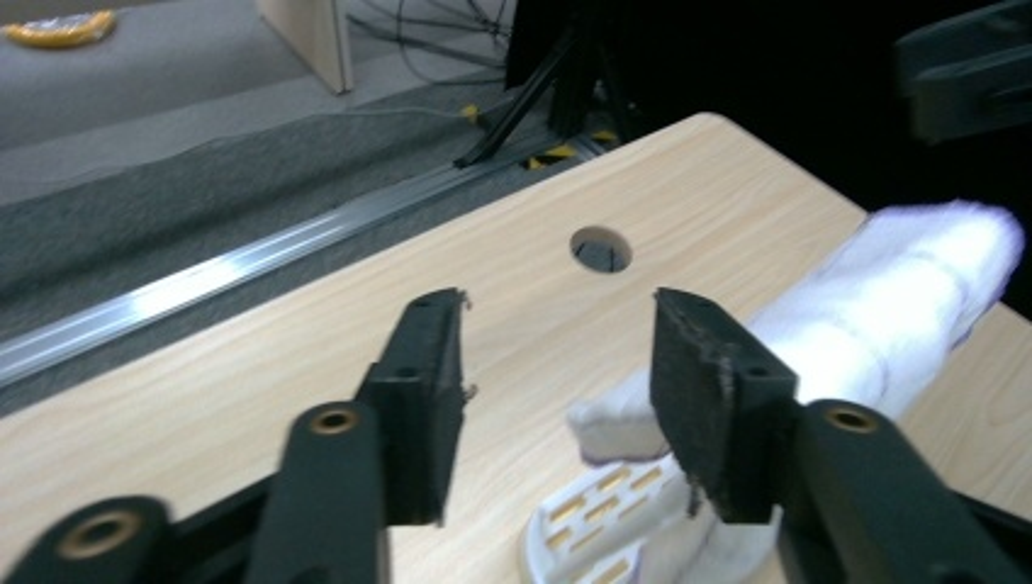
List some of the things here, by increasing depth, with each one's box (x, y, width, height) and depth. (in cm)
- white towel: [567, 202, 458, 382]; 12.3 cm
- wooden board: [0, 114, 1032, 470]; 38.5 cm
- black tripod: [455, 0, 180, 168]; 133.7 cm
- yellow tape roll: [2, 10, 112, 39]; 144.4 cm

